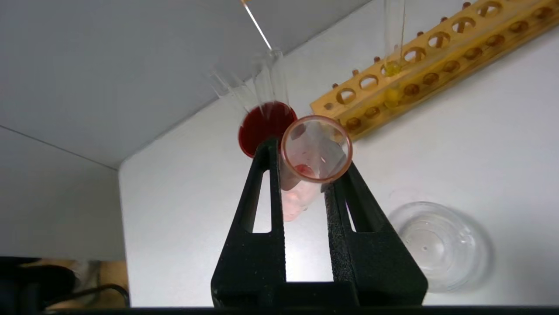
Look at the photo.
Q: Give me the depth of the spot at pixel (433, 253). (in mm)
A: ~314 millimeters
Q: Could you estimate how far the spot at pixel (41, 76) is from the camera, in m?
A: ~0.390 meters
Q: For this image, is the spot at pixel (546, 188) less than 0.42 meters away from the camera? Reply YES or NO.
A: YES
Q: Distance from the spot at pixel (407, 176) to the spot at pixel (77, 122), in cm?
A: ~52.4 centimeters
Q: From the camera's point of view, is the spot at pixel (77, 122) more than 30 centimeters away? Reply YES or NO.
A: YES
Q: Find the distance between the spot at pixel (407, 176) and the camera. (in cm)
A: ~35.7 centimeters
